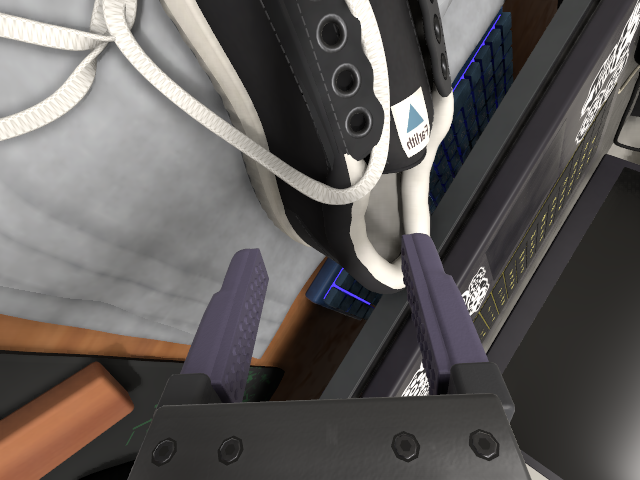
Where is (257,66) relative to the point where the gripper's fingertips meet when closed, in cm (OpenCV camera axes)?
(-2.7, -7.0, -0.8)

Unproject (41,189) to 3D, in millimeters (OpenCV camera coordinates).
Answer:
(-112, -20, 135)

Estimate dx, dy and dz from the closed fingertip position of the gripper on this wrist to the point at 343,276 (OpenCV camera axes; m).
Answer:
(0.017, 0.026, 0.171)

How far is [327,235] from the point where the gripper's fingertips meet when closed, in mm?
32

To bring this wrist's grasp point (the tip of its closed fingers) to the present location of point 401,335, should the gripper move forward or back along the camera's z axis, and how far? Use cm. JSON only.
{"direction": "forward", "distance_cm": 7.4}

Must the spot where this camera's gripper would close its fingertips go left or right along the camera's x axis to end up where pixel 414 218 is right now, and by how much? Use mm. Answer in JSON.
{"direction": "right", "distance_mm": 50}

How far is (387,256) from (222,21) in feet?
0.50

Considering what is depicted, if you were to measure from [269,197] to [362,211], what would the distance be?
2.69 inches

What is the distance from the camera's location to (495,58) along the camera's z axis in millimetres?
327

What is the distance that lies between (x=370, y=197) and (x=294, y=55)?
0.436ft

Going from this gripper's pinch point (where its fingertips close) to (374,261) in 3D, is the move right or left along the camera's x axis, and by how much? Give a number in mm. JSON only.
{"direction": "right", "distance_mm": 24}

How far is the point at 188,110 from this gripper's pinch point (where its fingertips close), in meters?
0.09

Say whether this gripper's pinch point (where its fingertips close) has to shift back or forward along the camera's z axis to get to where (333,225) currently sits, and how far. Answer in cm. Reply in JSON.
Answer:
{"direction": "forward", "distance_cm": 2.0}

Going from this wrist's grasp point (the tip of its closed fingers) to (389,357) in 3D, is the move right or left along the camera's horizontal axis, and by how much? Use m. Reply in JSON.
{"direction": "right", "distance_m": 0.038}

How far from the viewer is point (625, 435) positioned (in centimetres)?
32.9

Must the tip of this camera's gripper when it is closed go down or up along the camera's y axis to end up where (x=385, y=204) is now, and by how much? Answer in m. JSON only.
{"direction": "up", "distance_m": 0.030}

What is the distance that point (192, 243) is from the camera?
19.4 cm

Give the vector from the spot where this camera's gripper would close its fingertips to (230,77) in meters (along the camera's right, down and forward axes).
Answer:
(-0.042, -0.074, 0.009)

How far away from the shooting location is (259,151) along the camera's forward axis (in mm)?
145

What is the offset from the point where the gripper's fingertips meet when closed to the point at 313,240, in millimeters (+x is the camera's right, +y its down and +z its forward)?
(-8, -7, 63)
